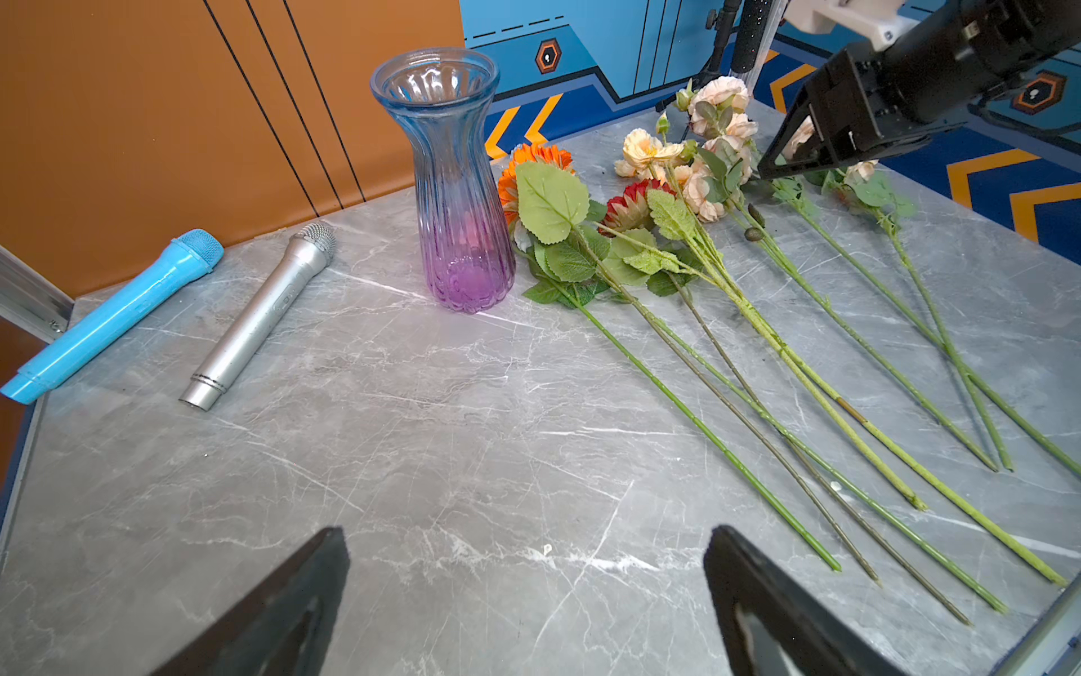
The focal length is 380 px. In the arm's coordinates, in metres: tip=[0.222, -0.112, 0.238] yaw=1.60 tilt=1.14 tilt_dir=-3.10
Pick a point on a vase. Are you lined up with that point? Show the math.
Vase: at (433, 88)
Where the gripper would land, going straight down: (536, 613)
Offset right in the picture ≈ -0.082 m
Offset up in the picture ≈ 0.334 m
Picture right, in the arm's axes = (cos(yaw), sin(yaw)) = (cos(1.60), sin(1.60)) = (-0.029, 1.000)
Picture up, in the arm's axes = (-sin(yaw), cos(yaw)) = (-1.000, -0.029)
Move = offset right × picture right + offset up × picture up = -0.082 × (-0.029, 1.000) + 0.334 × (-1.000, -0.029) = (-0.332, -0.092) m
New position = tip + move = (0.222, -0.112) + (-0.332, -0.092) = (-0.110, -0.204) m
Length of the move = √((-0.332)² + (-0.092)²) = 0.345 m
Lined up (within 0.02 m)? 0.345 ≥ 0.02, so no
